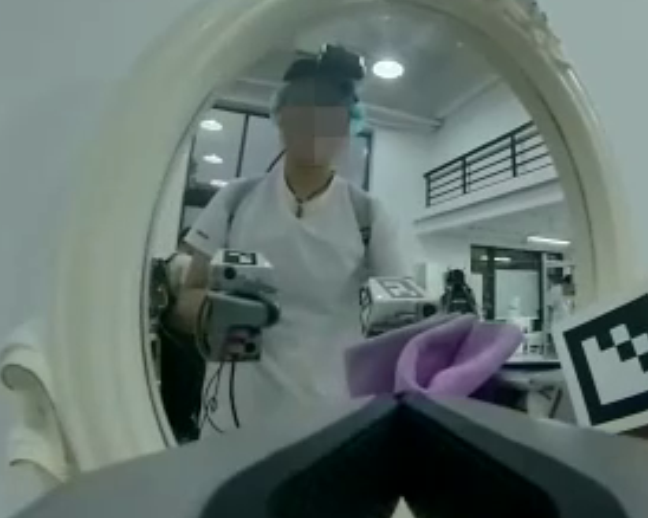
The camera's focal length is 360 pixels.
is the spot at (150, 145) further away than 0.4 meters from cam No
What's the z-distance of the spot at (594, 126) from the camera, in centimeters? Maybe 32.3 centimeters.
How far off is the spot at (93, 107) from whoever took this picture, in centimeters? The depth is 21.0 centimeters.
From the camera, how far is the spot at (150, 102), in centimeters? 21.5 centimeters from the camera.
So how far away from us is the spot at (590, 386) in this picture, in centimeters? Roughly 14.1 centimeters.
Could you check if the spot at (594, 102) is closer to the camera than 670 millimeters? Yes
